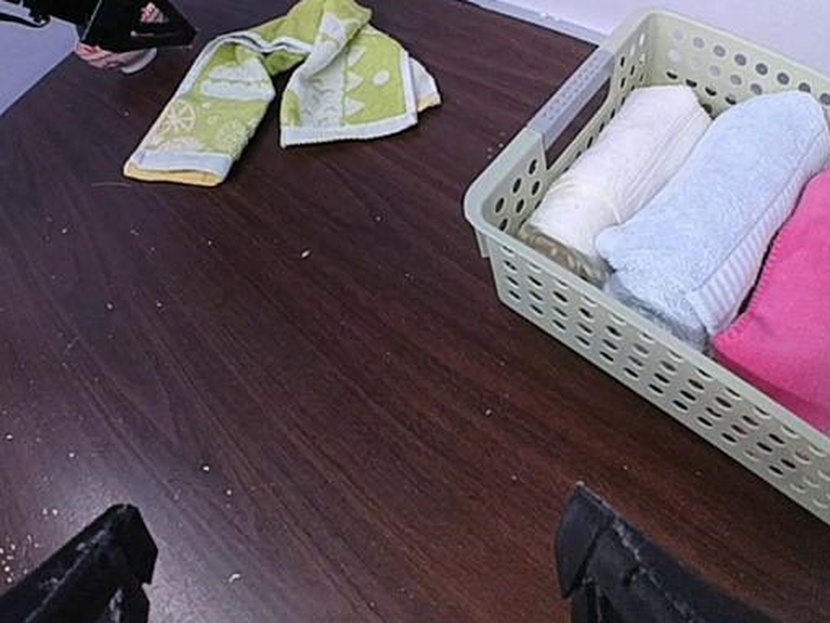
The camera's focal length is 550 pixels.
How far must the jaws travel forward to reach the level of the pink towel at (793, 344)?
Answer:
~8.2cm.
Does pointing the jaws straight at the pale green basket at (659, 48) require an upward or a downward shift in the gripper camera image?
Answer:
Up.
How far away along the pointing direction is the pale green basket from the gripper fingertips?
Answer:
~26.8cm.
How far to the side of the end effector does the pale green basket lie?
Answer:
20.0cm right.
Exercise: find the lateral displacement from the fingertips to the pink towel.
Answer:
18.3cm right.
